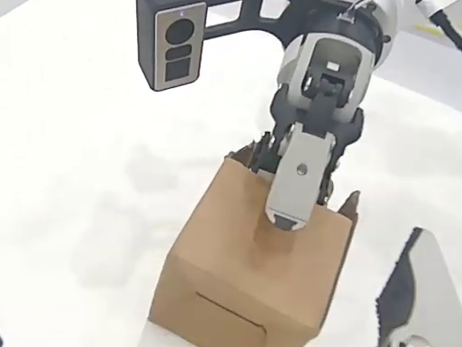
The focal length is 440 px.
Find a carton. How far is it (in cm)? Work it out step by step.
Location: (255, 269)
Opposite edges: (179, 235), (328, 309)
Apparent span = √((328 − 179)² + (309 − 235)²) = 166 px
Real span ≈ 8.3 cm
Distance = focal length × real span / apparent span = 440 × 8.3 / 166 = 22.0 cm
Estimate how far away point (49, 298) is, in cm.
26.4
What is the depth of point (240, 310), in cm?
22.3
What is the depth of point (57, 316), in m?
0.257
